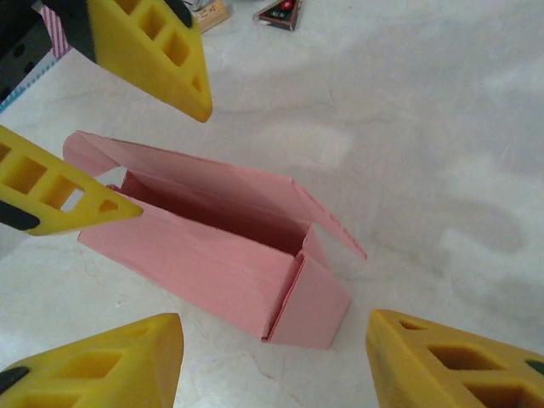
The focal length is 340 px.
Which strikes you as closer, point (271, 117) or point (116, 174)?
point (271, 117)

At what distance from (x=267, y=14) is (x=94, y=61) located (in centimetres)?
31.8

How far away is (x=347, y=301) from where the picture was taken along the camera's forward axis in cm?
22.4

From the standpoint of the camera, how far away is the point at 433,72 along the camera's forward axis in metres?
0.293

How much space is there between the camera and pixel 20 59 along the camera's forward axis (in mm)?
139

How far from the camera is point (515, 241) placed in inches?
8.37

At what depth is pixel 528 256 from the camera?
8.13 inches

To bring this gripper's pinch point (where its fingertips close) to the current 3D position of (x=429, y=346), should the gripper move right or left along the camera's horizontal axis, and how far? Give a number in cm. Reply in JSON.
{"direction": "right", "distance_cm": 3.2}

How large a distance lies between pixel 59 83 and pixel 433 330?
669 millimetres

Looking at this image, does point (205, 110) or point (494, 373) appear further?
point (205, 110)

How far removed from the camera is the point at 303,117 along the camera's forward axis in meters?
0.325

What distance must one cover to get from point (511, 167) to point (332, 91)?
6.56 inches

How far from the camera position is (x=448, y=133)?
0.862 ft

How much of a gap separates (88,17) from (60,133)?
432mm

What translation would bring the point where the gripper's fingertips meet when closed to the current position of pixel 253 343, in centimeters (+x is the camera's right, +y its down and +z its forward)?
(-1.2, 6.7, 15.2)

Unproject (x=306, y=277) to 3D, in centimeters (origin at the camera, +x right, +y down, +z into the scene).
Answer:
(1.8, 3.4, 15.5)

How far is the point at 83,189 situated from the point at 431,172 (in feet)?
0.769

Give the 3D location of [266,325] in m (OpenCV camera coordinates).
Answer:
(-0.001, 0.052, 0.143)

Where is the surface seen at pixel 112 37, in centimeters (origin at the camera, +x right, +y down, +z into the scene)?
(-6.1, -6.6, 13.0)

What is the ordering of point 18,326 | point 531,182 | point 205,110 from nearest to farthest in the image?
1. point 205,110
2. point 531,182
3. point 18,326

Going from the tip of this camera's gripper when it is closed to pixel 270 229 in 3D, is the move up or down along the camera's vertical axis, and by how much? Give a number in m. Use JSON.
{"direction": "up", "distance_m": 0.022}

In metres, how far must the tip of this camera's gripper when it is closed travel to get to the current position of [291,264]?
0.058

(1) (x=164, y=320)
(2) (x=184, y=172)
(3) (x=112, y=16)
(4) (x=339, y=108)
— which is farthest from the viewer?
(4) (x=339, y=108)

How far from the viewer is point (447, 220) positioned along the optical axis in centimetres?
23.4

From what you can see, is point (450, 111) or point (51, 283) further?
point (51, 283)

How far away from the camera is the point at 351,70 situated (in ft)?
1.083

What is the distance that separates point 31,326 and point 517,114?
1.560 feet
